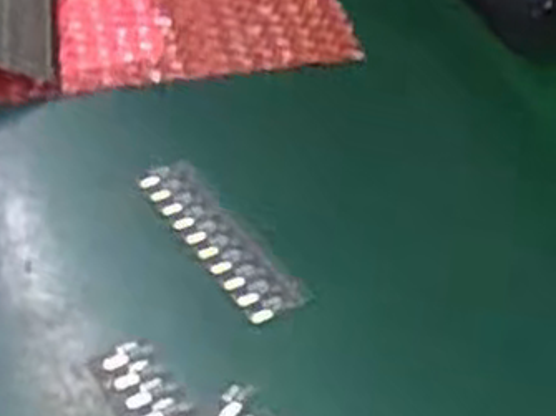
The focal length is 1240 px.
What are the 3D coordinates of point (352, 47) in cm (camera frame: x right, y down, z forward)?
(3.4, -7.3, 56.1)

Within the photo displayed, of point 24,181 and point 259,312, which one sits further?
point 24,181

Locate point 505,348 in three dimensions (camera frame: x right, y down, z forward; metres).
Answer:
(0.099, 0.061, 0.533)

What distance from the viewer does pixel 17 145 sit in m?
0.600

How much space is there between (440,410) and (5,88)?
0.237m

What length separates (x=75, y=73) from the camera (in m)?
0.563

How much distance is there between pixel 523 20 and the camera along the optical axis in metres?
0.576

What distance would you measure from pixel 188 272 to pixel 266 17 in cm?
12.4

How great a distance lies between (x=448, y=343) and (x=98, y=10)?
23.0 centimetres

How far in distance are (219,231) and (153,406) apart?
87 millimetres

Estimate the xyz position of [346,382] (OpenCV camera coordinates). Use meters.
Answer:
(0.031, 0.079, 0.559)

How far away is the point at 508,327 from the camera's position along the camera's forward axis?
536 millimetres

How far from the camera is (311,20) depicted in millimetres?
578

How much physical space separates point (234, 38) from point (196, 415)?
21.8 cm

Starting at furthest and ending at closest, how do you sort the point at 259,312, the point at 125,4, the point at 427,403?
1. the point at 125,4
2. the point at 427,403
3. the point at 259,312

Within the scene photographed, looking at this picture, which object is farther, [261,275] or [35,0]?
[35,0]

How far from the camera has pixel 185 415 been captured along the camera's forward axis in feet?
1.330

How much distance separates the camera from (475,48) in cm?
58.8

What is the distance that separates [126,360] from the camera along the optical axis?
1.387 ft

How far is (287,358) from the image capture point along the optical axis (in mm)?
570

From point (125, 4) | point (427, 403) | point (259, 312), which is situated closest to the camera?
point (259, 312)

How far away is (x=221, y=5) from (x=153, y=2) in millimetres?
34

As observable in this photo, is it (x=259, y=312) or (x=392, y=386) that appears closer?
(x=259, y=312)
